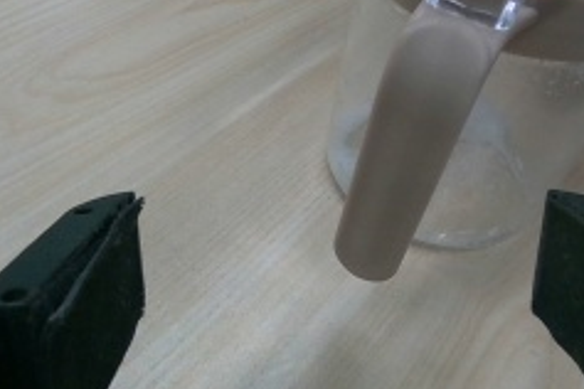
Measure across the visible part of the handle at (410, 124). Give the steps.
Physical span ≈ 1.7 cm
Opposite edges: (375, 105), (453, 147)
Span in the image = √((453 - 375)² + (147 - 105)²) = 89 px
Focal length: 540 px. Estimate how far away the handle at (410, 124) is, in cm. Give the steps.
Depth = focal length · physical span / span in the image = 540 · 1.7 / 89 = 10.3 cm
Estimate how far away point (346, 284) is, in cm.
16.2
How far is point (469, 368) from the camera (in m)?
0.148
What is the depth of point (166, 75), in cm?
21.9
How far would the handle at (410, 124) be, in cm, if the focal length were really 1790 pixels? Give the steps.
Depth = focal length · physical span / span in the image = 1790 · 1.7 / 89 = 34.2 cm
